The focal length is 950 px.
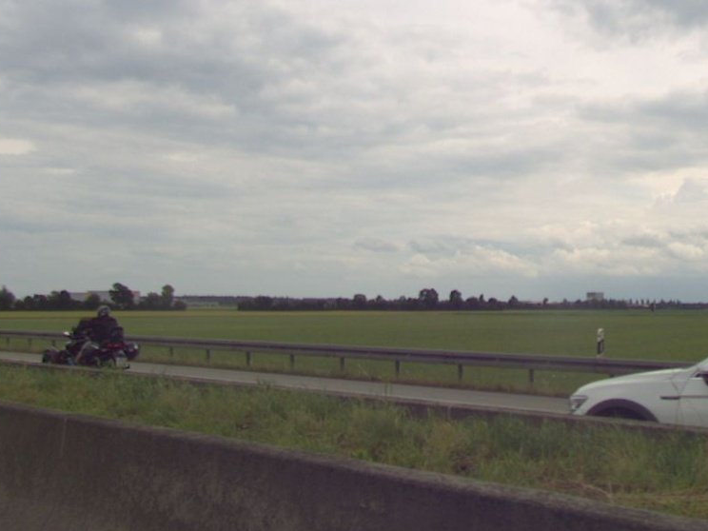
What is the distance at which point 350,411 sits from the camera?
15045 mm

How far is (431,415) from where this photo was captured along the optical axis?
1466 cm

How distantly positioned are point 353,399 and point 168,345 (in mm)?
4575

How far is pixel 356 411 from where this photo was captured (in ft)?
49.5

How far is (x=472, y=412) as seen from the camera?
15129 millimetres

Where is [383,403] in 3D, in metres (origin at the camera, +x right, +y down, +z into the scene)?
(0.58, 2.36, 16.90)

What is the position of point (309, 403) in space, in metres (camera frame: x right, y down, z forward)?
(-0.72, 2.29, 16.47)

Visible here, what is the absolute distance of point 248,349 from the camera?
26.5m

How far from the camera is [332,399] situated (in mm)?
17732

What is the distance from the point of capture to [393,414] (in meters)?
14.6

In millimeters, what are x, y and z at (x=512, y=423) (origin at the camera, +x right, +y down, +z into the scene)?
(2305, 2190, 13451)

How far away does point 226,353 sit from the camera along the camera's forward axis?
27027 millimetres

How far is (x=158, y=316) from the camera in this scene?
20425 millimetres
